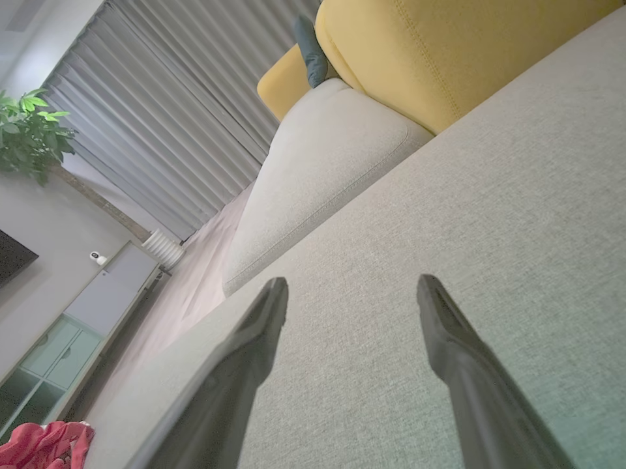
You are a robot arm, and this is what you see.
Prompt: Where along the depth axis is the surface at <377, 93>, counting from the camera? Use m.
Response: 1.04

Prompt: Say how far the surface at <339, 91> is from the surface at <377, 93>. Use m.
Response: 0.51

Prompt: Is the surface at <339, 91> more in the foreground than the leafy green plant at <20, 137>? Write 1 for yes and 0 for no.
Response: 1

